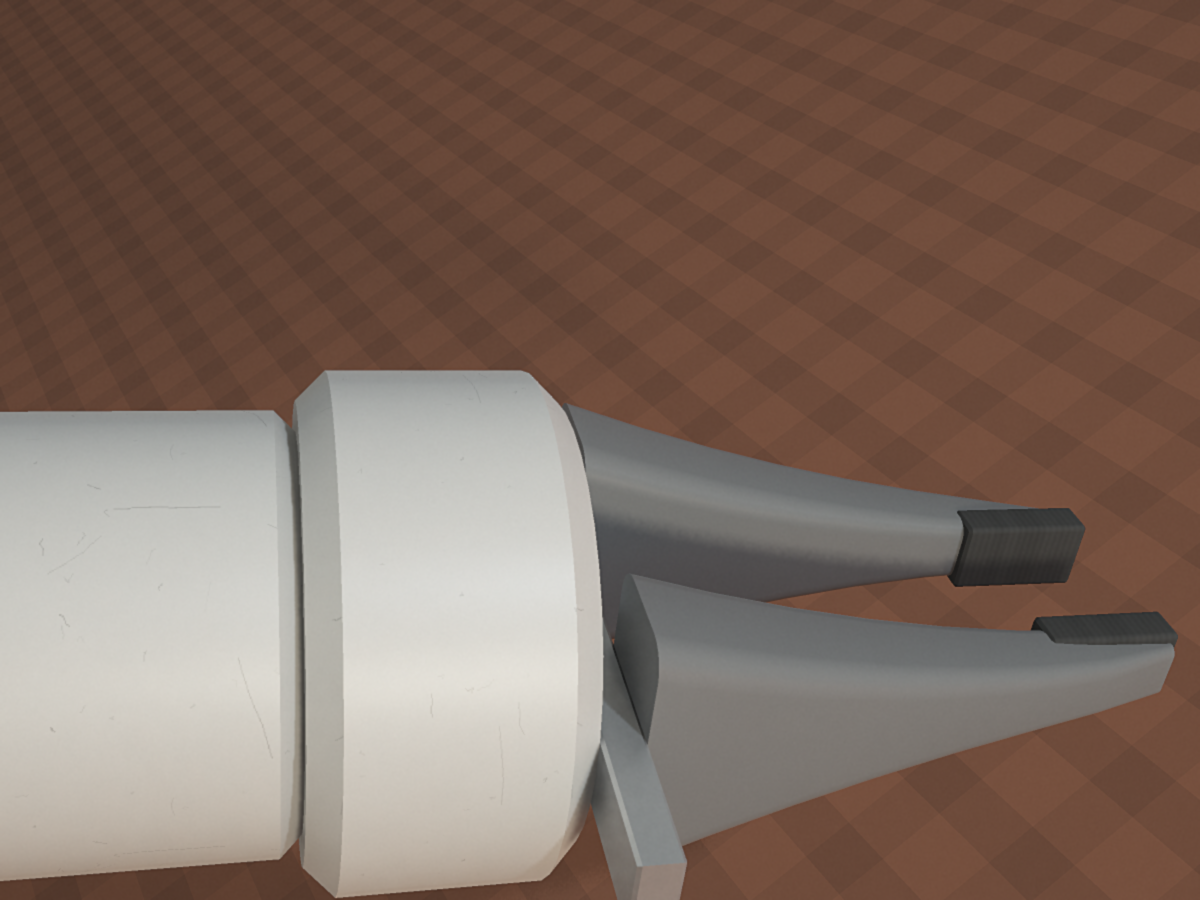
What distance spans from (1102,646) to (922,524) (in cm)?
3.5

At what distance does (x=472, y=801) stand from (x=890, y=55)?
44.4cm

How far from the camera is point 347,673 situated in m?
0.17

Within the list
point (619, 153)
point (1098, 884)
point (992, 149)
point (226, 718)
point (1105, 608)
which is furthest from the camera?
point (619, 153)

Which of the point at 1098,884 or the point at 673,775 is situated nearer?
the point at 673,775

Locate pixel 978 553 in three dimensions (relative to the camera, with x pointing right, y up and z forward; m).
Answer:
(0.062, -0.017, 0.236)

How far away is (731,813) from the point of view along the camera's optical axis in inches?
7.62

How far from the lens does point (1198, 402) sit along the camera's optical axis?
1.238 feet

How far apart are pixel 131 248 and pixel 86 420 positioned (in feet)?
1.75

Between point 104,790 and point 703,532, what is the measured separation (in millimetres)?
96

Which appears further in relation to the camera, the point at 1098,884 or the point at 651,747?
the point at 1098,884

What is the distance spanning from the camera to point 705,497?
221 millimetres

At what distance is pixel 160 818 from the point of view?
0.17 meters

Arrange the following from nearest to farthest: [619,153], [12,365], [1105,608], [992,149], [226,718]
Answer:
[226,718], [1105,608], [992,149], [619,153], [12,365]

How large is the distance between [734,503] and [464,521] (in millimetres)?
61

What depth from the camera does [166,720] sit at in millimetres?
168

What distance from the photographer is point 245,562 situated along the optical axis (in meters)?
0.17

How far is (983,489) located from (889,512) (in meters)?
0.16

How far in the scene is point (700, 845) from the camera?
34.0 centimetres

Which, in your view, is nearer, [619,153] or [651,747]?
[651,747]

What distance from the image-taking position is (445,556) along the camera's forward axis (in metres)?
0.17

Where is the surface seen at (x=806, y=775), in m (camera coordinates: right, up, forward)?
(0.028, -0.044, 0.195)

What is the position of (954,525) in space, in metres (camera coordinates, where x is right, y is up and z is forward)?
(0.058, -0.012, 0.235)
